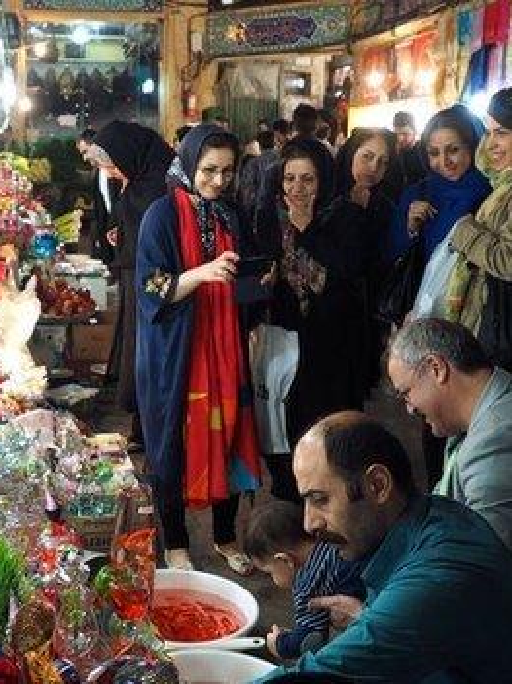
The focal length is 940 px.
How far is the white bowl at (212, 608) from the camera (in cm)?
260.4
